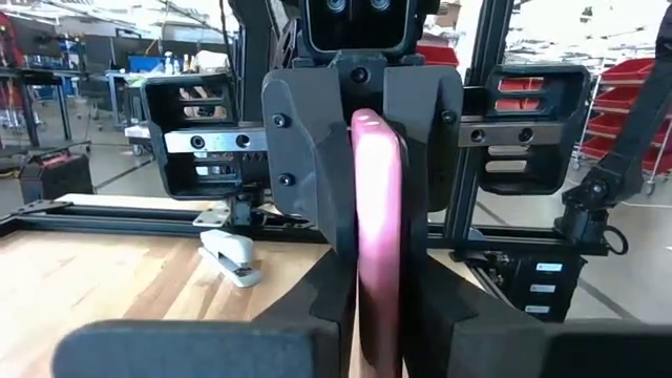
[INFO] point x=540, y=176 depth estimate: 15.8cm
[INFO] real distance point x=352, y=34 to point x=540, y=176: 10.8cm
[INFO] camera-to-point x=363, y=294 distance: 8.2cm
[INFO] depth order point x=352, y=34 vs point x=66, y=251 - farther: Point x=66, y=251
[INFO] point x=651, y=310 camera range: 184.6cm
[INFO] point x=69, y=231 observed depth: 55.6cm
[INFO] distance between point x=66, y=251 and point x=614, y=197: 88.1cm
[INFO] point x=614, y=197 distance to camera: 57.3cm
